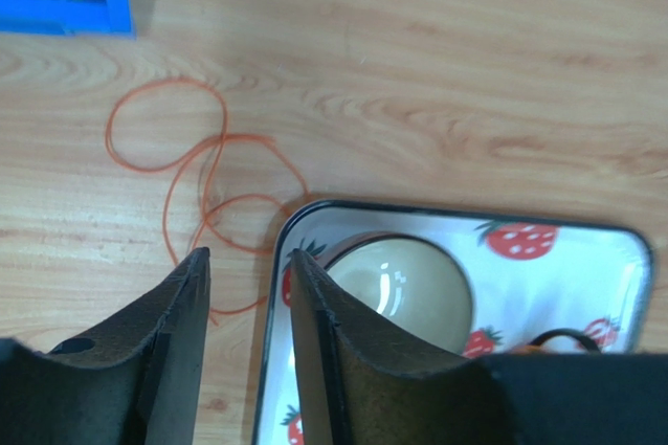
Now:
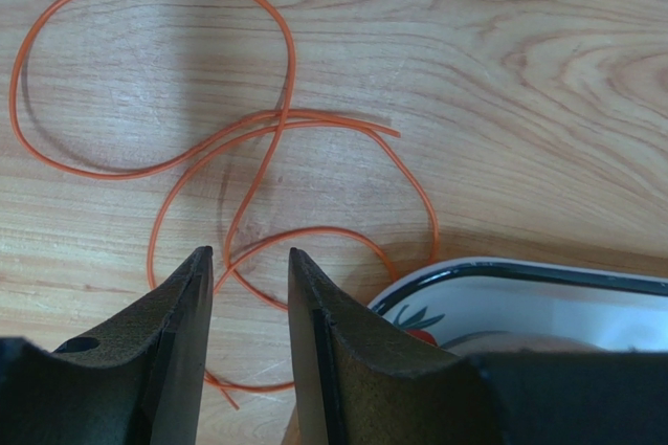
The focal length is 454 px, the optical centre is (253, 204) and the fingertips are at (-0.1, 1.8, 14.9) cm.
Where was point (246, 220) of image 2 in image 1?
[212, 193]
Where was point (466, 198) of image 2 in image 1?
[317, 173]
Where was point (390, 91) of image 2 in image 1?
[269, 124]
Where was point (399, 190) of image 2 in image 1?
[284, 171]
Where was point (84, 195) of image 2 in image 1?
[133, 183]
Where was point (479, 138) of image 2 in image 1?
[315, 143]
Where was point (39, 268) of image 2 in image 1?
[105, 230]
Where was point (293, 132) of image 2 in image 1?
[229, 145]
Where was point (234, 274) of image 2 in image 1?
[208, 227]
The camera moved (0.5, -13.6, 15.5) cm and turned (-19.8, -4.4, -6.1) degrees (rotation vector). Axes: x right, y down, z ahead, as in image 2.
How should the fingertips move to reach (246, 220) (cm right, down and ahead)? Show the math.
In image 1: (212, 193)
Lens distortion: small
Without the rotation = (212, 193) rotated by (19.8, 4.4, 6.1) degrees = (256, 26)
Shift in y = 26 − 220 = -194 px
Pixels from centre = 26 − 204 = -178 px
Depth = (focal length × move down − pixels from centre × move ahead) ÷ shift = (454 × (-13.6) − (-178) × 15.5) ÷ (-194) = (-6174.4 − (-2759)) ÷ (-194) = -3415.4 ÷ (-194) = 17.6 cm
Right of the camera = (x − centre x) × depth ÷ focal length = (246 − 253) × 17.6 ÷ 454 = -0.3 cm
Down from the camera = (y − centre y) × depth ÷ focal length = (220 − 204) × 17.6 ÷ 454 = 0.6 cm
From the fingertips = (right, down, depth) − fingertips = (-0.3, 0.6, 17.6) − (-0.1, 1.8, 14.9) = (-0.2, -1.2, 2.7) cm
Between the fingers? no
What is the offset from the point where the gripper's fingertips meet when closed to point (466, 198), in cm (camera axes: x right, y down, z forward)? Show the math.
In image 1: (317, 173)
Lens distortion: small
Without the rotation = (317, 173) rotated by (19.8, 4.4, 6.1) degrees = (373, 13)
Shift in y = 13 − 198 = -185 px
Pixels from centre = 13 − 204 = -191 px
Depth = (focal length × move down − pixels from centre × move ahead) ÷ shift = (454 × (-13.6) − (-191) × 15.5) ÷ (-185) = (-6174.4 − (-2960.5)) ÷ (-185) = -3213.9 ÷ (-185) = 17.4 cm
Right of the camera = (x − centre x) × depth ÷ focal length = (466 − 253) × 17.4 ÷ 454 = 8.2 cm
Down from the camera = (y − centre y) × depth ÷ focal length = (198 − 204) × 17.4 ÷ 454 = -0.2 cm
From the fingertips = (right, down, depth) − fingertips = (8.2, -0.2, 17.4) − (-0.1, 1.8, 14.9) = (8.3, -2.0, 2.5) cm
Between the fingers? no
